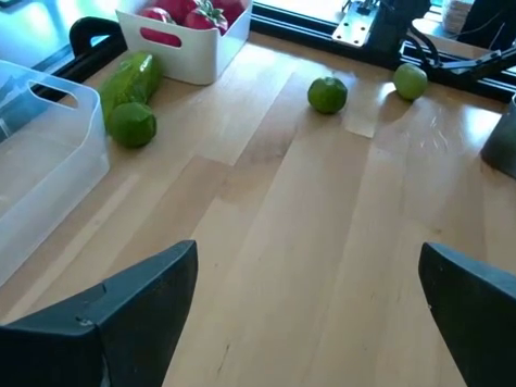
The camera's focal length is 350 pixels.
The red tomato at (173, 41) — how far ahead of the fingertips along the approach axis? Answer in m. Reply in plain English.
The axial distance from the jaws to the red tomato at (173, 41) is 0.390 m.
Work out how much the end effector should move sideways and vertically to point at the white basket at (194, 61). Answer in m. Reply in plain English.
Along its own axes, the gripper should go toward the white basket at (194, 61) by 0.120 m to the left and 0.068 m up.
Give the up/down error between the gripper's forward axis and the green fruit at (328, 92), measured in the wrist camera view. Answer in m. Reply in plain English.
On the wrist cam picture, the green fruit at (328, 92) is away from where the fingers aim, vertically, by 0.029 m up.
Alignment to the red tomato at (173, 41), two components please: lateral and vertical. Answer in m. Reply in plain English.
The sideways and vertical offset from the gripper's axis to the red tomato at (173, 41) is 0.144 m to the left and 0.092 m up.
Give the lateral move that would center the gripper on the green fruit at (328, 92). Answer in m. Reply in plain English.
The TCP must translate sideways to align with the green fruit at (328, 92), by 0.055 m to the right.
How far ahead of the fingertips is the green fruit at (328, 92), measured along the gripper's pointing direction? Answer in m. Reply in plain English.
Measured along the approach axis, the fingertips are short of the green fruit at (328, 92) by 0.380 m.
